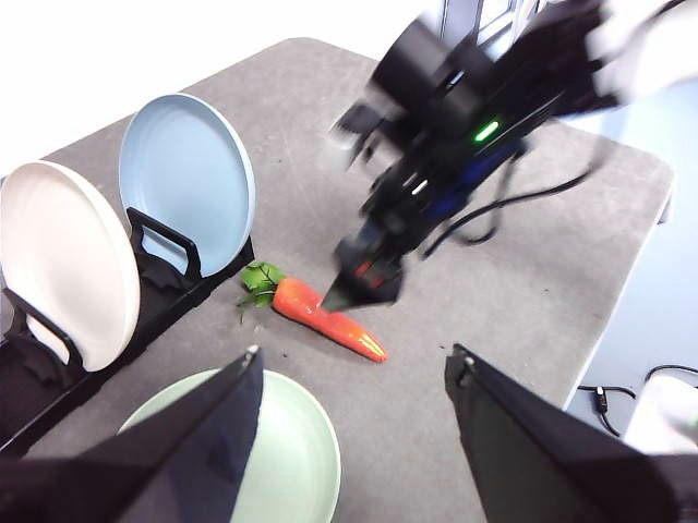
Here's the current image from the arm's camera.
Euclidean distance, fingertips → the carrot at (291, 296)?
0.40 m

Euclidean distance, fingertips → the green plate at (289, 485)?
0.34 m

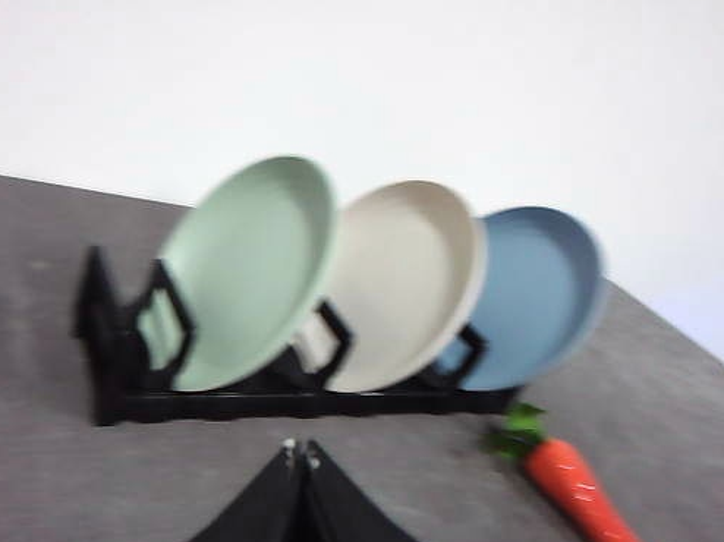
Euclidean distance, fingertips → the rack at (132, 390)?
0.36 m

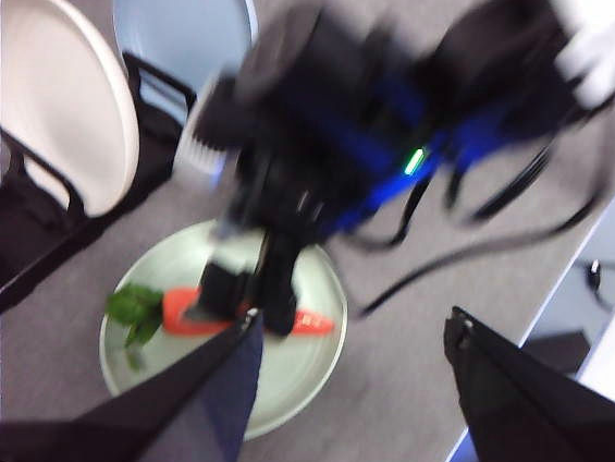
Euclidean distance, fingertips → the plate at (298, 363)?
0.30 m

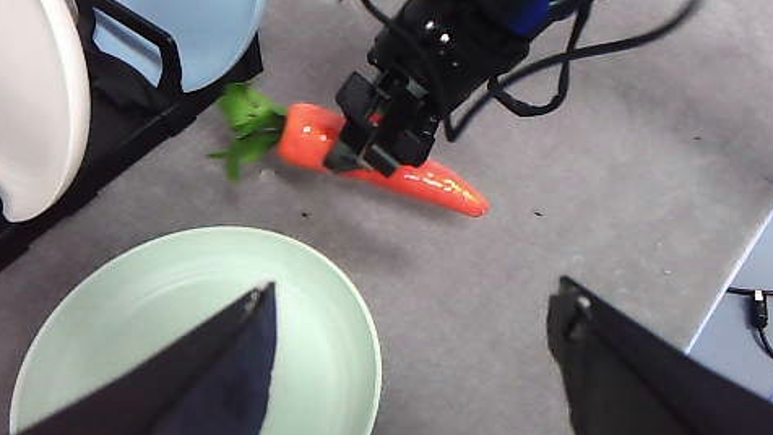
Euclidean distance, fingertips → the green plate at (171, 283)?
0.38 m

